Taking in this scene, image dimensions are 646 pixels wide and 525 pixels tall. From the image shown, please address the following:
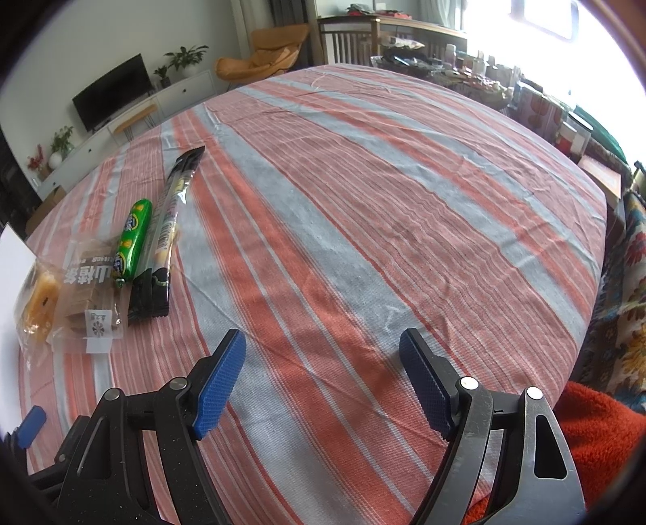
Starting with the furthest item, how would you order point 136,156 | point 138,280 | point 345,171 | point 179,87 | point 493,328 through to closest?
point 179,87, point 136,156, point 345,171, point 138,280, point 493,328

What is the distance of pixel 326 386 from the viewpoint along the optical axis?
110 millimetres

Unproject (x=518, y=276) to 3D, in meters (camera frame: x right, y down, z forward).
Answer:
(0.134, 0.006, 0.128)

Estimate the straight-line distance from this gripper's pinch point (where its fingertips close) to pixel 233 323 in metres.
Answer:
0.051

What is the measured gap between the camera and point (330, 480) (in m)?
0.083

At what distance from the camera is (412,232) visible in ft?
0.512

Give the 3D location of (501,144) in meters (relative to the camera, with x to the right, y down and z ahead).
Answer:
(0.229, -0.154, 0.224)

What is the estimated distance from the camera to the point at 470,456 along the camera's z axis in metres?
0.040

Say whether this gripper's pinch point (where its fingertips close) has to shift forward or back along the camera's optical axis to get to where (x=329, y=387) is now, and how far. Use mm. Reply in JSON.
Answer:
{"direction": "back", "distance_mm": 20}

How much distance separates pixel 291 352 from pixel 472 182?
0.658 ft

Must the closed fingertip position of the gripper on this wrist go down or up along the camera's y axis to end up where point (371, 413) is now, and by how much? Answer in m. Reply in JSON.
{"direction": "down", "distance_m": 0.031}

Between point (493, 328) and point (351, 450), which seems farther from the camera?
point (493, 328)

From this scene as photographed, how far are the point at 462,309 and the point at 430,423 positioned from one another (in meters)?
0.075

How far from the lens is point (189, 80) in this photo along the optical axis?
5.675 feet

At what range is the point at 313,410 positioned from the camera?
0.104 metres

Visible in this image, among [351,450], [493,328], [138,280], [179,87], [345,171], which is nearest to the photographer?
[351,450]

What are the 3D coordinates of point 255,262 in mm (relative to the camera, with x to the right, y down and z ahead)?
(-41, -3, 156)

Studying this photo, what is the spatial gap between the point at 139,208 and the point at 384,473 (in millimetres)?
267

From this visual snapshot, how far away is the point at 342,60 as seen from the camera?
61.90 inches

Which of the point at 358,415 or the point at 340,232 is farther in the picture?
the point at 340,232

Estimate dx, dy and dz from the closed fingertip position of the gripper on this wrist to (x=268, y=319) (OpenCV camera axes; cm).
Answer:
(-2.9, -0.8, 0.4)

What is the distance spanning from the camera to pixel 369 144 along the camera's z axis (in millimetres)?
225

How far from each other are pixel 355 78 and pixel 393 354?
511 mm

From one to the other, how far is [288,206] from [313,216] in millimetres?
23

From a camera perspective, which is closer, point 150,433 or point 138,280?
point 150,433

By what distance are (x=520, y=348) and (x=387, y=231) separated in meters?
0.114

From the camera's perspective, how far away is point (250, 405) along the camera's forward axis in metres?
0.106
